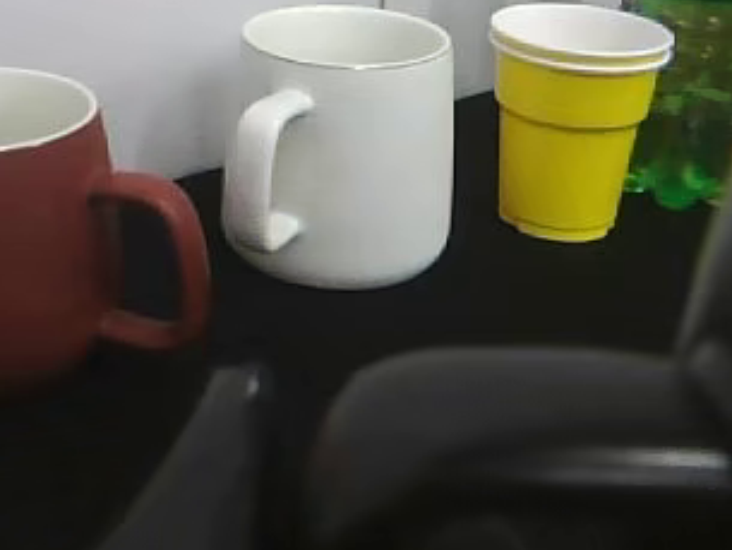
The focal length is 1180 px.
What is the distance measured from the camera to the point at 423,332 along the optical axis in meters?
0.411

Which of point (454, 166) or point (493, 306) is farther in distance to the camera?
point (454, 166)

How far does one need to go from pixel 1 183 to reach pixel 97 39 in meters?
0.147

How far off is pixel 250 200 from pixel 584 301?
5.06 inches

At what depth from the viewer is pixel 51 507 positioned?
0.313 metres

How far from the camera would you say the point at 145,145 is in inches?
19.56

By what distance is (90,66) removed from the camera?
1.513 feet

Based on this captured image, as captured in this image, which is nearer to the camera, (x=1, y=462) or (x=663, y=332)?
(x=1, y=462)

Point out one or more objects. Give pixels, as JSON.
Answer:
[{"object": "handle", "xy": [519, 431]}]

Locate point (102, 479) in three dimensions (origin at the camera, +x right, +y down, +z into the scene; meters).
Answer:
(-0.072, 0.055, 0.325)

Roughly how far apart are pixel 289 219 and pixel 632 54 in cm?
14.5

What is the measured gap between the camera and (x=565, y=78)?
0.450 m

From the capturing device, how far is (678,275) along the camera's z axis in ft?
1.525

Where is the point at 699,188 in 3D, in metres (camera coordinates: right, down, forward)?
(0.144, -0.038, 0.525)

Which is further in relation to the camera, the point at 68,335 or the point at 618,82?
the point at 618,82

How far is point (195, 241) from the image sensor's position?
352 mm

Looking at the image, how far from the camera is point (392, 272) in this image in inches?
17.28

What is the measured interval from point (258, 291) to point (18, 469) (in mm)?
125
